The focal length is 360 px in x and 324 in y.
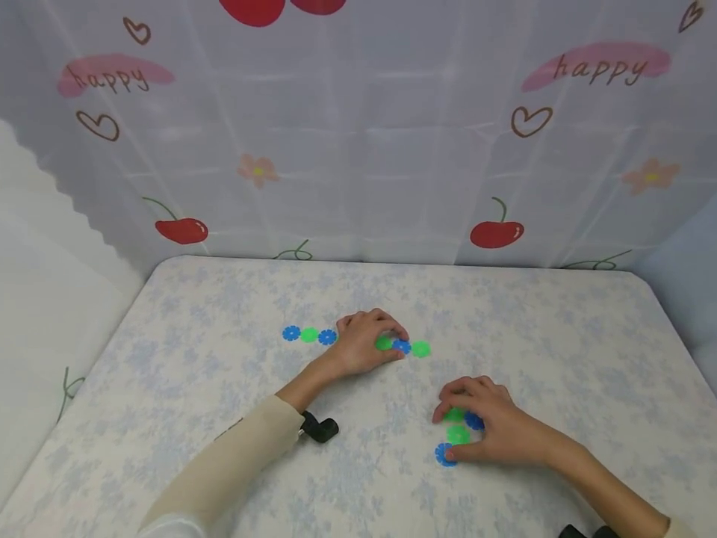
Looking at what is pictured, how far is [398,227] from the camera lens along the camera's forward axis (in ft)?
2.224

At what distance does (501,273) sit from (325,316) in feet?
1.222

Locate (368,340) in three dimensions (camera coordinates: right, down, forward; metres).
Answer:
(0.015, 0.123, 0.548)

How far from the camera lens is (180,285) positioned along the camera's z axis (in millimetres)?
735

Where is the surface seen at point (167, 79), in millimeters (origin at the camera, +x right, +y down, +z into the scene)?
(-249, -274, 465)

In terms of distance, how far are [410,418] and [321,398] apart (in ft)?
0.465

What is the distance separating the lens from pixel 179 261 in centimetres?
77.0

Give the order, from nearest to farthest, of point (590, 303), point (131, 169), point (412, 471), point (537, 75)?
point (537, 75) < point (412, 471) < point (131, 169) < point (590, 303)

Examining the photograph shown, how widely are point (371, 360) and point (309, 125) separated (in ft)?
1.299

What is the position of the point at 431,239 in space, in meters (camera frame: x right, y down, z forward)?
(0.142, -0.063, 0.693)

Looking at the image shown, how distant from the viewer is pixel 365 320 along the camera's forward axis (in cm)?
58.4

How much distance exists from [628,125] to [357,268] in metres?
0.496

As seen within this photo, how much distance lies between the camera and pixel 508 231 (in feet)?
2.183

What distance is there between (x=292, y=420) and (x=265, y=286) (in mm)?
330

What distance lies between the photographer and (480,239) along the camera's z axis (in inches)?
26.91

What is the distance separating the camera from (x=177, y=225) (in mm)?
708

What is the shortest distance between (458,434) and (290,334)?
0.326m

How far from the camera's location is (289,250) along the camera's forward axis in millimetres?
754

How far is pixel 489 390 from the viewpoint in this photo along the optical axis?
0.505m

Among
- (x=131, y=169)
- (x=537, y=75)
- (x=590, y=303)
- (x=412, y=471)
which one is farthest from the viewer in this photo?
(x=590, y=303)

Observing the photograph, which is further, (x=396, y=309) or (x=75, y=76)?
(x=396, y=309)

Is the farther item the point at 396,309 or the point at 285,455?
the point at 396,309

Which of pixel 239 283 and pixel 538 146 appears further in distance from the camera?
pixel 239 283
